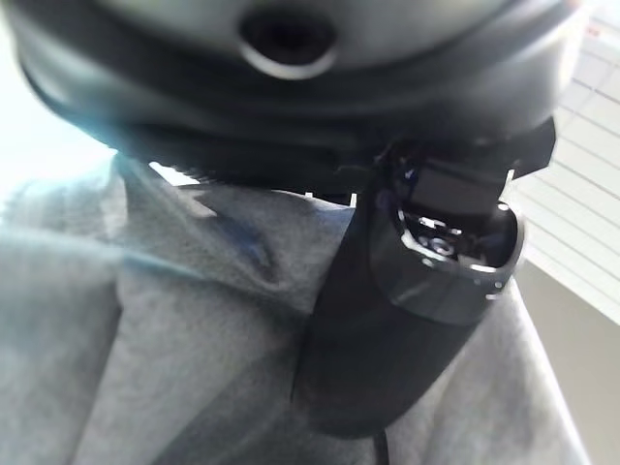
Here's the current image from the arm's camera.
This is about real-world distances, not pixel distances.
est. distance the spot at pixel (533,130) to the spot at pixel (392,246): 38 millimetres
est. distance the spot at pixel (64,69) to the spot at pixel (454,174): 74 millimetres
est. distance the spot at pixel (85,367) to the spot at pixel (354,328): 69 millimetres
distant one of the spot at pixel (382,422), the spot at pixel (64,69): the spot at pixel (382,422)
